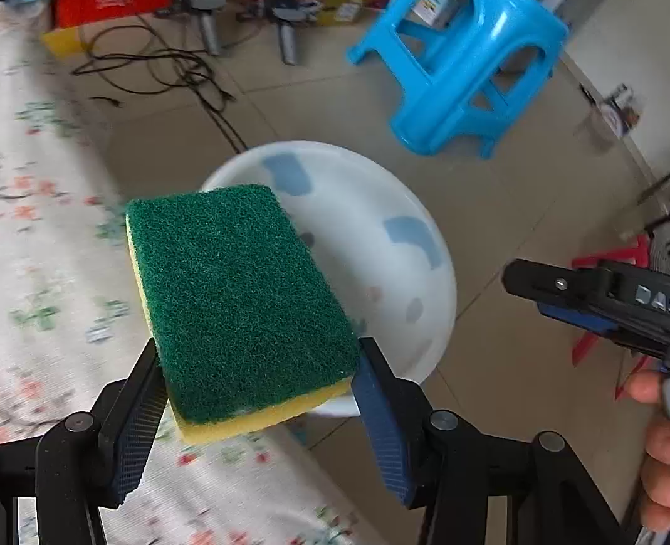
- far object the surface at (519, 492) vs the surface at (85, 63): The surface at (85, 63)
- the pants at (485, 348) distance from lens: Not in view
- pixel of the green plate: Not found
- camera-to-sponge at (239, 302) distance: 11.4 centimetres
